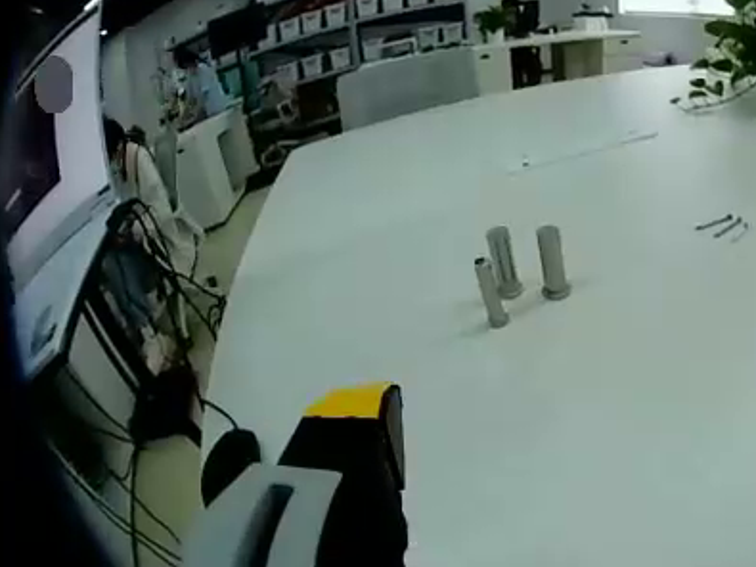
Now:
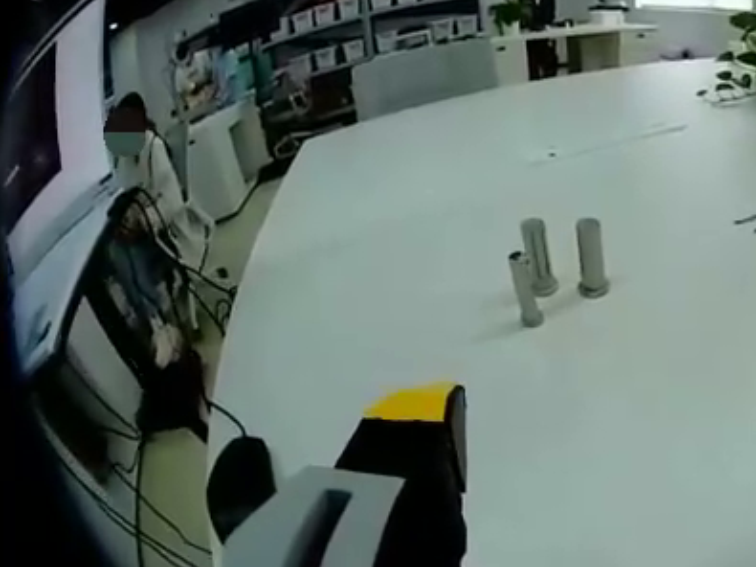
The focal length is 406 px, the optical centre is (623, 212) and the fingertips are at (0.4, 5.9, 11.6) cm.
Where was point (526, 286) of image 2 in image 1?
[491, 290]
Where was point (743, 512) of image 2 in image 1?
[704, 508]
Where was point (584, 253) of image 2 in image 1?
[546, 259]
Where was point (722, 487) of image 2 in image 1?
[679, 481]
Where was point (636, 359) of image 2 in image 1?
[594, 357]
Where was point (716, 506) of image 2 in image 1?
[674, 499]
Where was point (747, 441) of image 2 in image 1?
[703, 439]
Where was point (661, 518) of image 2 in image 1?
[618, 506]
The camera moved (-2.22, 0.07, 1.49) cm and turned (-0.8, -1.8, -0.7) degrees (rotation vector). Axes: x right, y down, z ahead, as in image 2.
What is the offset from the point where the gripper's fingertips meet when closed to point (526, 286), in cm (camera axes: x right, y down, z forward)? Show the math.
In image 1: (491, 290)
Lens distortion: too large to triangulate
Depth by eye ≈ 28.6 cm
Right of the camera ≈ -7.1 cm
Down from the camera ≈ 5.4 cm
From the fingertips = (right, down, depth) − fingertips = (-7.1, 5.4, 28.6) − (0.4, 5.9, 11.6) = (-7.5, -0.5, 17.0) cm
Between the fingers? no
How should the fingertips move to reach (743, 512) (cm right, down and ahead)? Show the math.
In image 1: (704, 508)
Lens distortion: too large to triangulate
Depth by eye ≈ 16.7 cm
Right of the camera ≈ 6.5 cm
Down from the camera ≈ 16.1 cm
From the fingertips = (right, down, depth) − fingertips = (6.5, 16.1, 16.7) − (0.4, 5.9, 11.6) = (6.1, 10.2, 5.1) cm
Between the fingers? no
